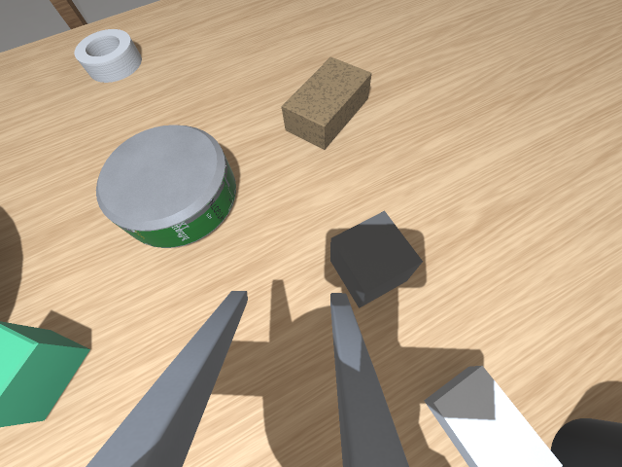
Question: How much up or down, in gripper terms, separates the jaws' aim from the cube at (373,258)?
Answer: 0.002 m up

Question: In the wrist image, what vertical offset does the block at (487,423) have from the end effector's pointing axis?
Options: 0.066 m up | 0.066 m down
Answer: 0.066 m down

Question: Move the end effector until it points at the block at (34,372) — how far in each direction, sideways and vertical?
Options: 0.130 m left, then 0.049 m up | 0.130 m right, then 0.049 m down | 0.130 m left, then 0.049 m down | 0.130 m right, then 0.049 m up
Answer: 0.130 m left, then 0.049 m down

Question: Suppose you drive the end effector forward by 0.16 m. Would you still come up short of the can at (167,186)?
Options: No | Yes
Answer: No

